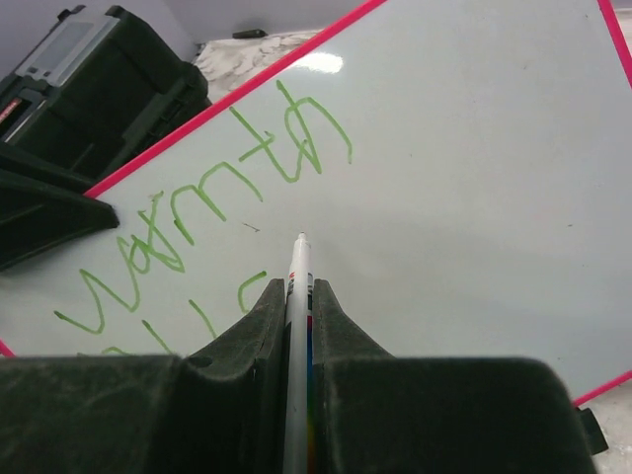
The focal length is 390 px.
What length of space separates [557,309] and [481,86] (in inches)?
5.79

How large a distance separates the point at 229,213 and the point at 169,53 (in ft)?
1.129

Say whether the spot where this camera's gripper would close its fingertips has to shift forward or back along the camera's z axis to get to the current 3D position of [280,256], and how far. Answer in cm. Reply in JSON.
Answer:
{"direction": "forward", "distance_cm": 8.4}

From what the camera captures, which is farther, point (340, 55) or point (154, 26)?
point (154, 26)

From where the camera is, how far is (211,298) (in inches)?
9.35

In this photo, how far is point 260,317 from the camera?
4.21 inches

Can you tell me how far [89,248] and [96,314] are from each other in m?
0.042

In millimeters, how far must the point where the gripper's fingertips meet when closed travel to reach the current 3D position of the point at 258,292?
94

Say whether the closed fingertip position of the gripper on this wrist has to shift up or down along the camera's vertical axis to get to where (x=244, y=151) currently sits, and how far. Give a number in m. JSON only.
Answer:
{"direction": "up", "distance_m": 0.069}

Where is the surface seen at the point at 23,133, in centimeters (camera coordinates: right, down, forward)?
(-30.0, -10.7, 38.8)

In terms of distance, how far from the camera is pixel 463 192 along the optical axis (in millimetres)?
226

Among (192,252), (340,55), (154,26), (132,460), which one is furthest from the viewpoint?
(154,26)

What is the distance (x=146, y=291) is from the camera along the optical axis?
235mm

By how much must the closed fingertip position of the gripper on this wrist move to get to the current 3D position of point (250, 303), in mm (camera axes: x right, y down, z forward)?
(-36, 20, 89)

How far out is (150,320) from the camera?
0.239 meters

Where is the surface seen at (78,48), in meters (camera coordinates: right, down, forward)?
(-0.267, -0.212, 0.426)

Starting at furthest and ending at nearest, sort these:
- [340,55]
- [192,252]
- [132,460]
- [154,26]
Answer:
[154,26] → [192,252] → [340,55] → [132,460]

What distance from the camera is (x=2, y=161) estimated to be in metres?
0.204

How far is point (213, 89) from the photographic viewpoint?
67.1cm

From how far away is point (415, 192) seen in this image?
0.223 metres

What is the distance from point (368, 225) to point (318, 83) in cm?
8.4

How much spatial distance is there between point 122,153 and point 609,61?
1.508ft

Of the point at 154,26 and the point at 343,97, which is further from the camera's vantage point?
the point at 154,26

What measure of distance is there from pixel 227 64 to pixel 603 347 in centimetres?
68.3

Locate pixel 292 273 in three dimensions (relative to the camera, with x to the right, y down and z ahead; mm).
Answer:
(-10, 13, 154)

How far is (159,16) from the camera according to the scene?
72.9 centimetres

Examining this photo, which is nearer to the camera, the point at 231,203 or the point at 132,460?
the point at 132,460
